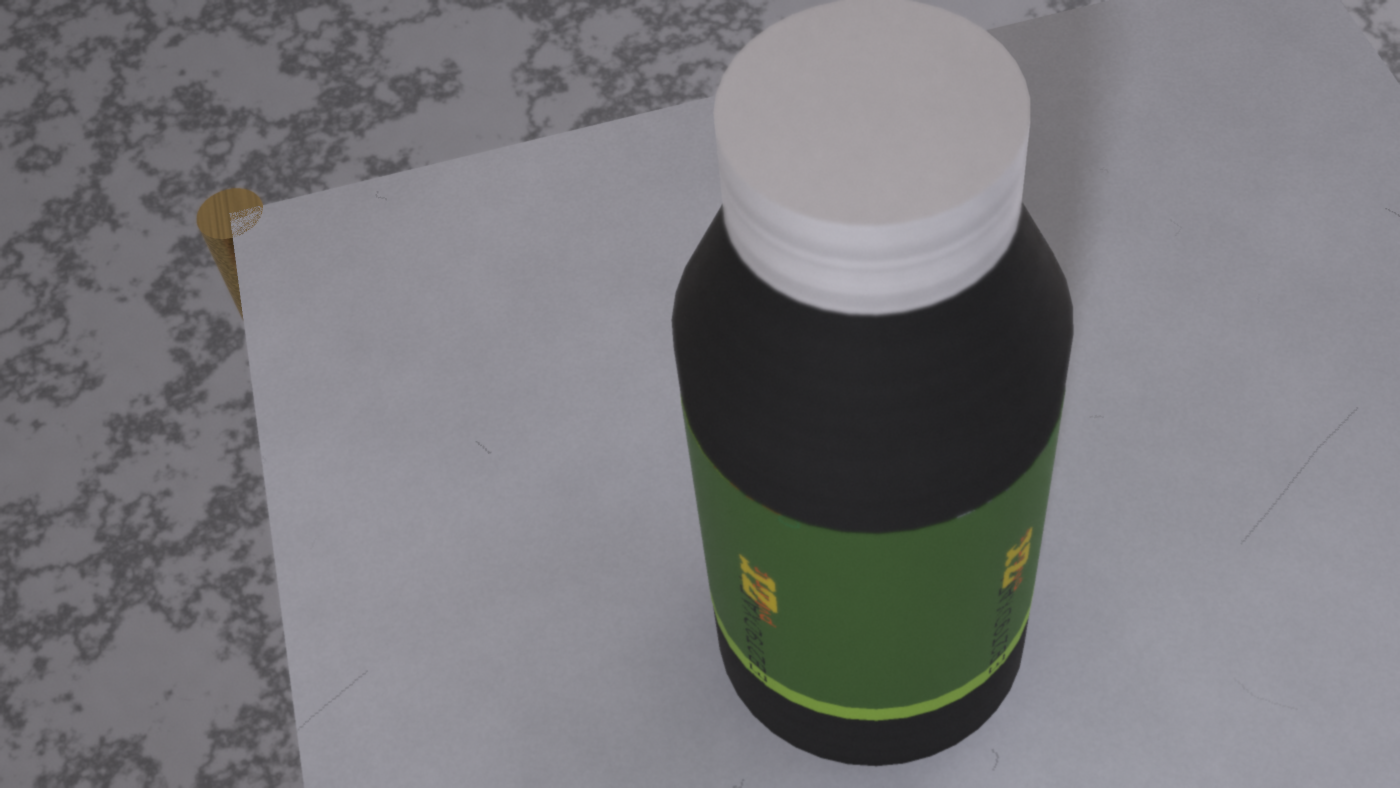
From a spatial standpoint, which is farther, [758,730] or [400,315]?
[400,315]

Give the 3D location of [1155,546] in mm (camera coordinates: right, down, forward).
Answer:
(67, 22, 254)

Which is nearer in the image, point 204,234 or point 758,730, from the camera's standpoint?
point 758,730

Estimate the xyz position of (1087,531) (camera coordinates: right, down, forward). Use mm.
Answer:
(57, 20, 257)

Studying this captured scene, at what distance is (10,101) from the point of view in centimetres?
222.7

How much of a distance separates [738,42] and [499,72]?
0.992 ft

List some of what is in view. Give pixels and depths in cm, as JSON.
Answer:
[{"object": "bottle", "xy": [872, 379], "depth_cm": 17.3}]

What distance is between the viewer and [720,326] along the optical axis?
181 mm

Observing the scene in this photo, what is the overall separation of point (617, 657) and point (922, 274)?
105mm

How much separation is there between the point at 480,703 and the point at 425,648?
0.013 metres

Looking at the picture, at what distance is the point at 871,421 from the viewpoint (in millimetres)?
175

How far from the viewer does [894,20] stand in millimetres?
172

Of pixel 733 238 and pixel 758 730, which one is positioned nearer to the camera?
pixel 733 238

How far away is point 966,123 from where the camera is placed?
0.163 meters

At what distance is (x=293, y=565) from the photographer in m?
0.264

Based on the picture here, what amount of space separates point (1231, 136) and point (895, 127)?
0.155 meters

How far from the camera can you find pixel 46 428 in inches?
75.53

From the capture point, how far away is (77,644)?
1.757 metres
